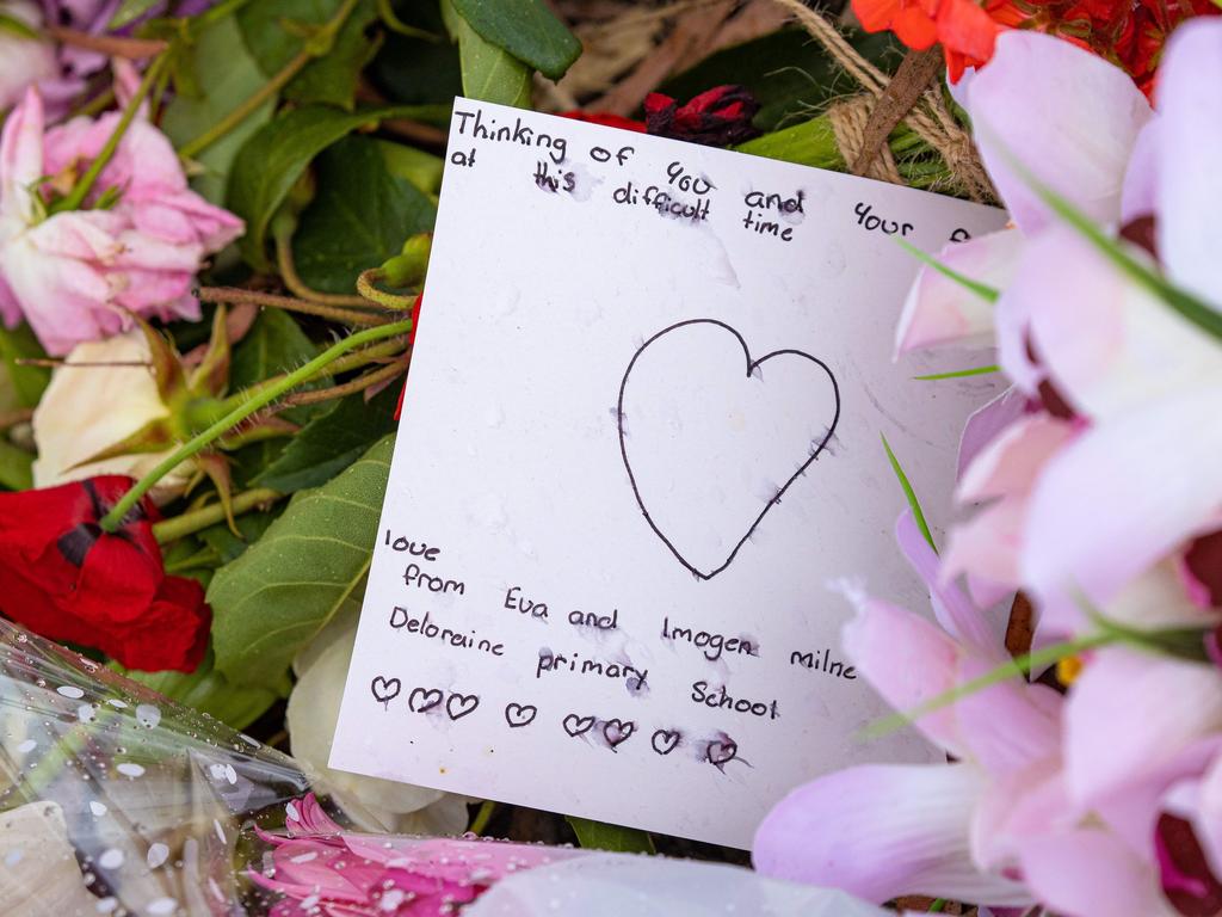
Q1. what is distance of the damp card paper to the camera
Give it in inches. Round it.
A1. approximately 13 inches

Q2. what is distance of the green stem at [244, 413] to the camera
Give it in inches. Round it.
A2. approximately 13 inches

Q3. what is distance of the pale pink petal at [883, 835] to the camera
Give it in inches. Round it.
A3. approximately 10 inches

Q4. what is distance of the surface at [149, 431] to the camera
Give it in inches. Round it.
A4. approximately 15 inches

